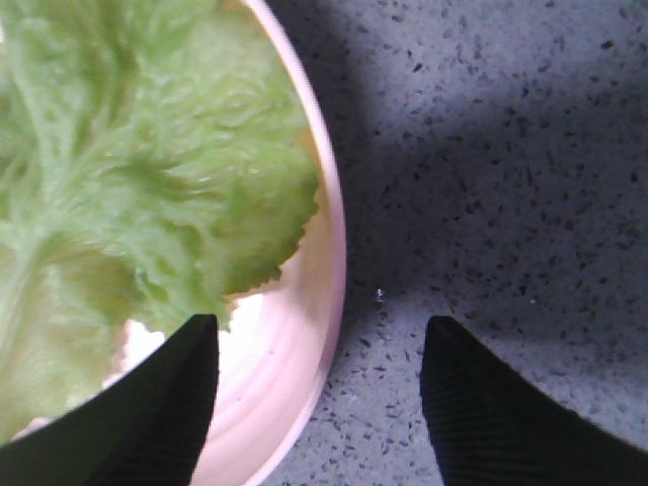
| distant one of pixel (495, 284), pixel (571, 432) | pixel (495, 284) |
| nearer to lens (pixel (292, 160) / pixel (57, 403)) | pixel (292, 160) |
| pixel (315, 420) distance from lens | 16.1 cm |
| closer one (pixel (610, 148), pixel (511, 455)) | pixel (511, 455) |
